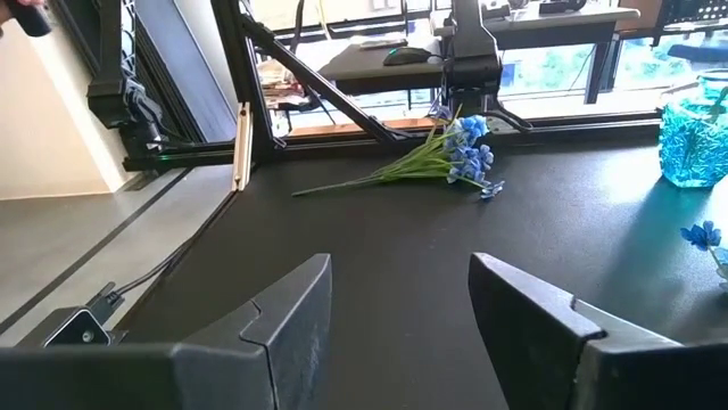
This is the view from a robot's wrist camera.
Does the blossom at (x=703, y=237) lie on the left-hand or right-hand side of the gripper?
Pretty sure it's right.

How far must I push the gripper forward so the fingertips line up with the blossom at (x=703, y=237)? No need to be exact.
Around 20 centimeters forward.

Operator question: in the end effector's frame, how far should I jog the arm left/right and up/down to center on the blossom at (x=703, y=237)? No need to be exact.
Shift 28 centimeters right and 8 centimeters down.

